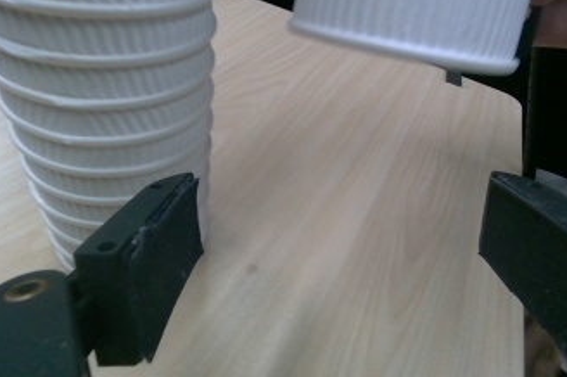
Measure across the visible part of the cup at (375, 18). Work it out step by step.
Actual span: about 6.4 cm
Endpoints: (293, 18), (524, 18)
Span in the image = 524 - 293 = 231 px
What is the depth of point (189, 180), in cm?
9.0
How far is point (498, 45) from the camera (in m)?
0.099
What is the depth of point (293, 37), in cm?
47.1
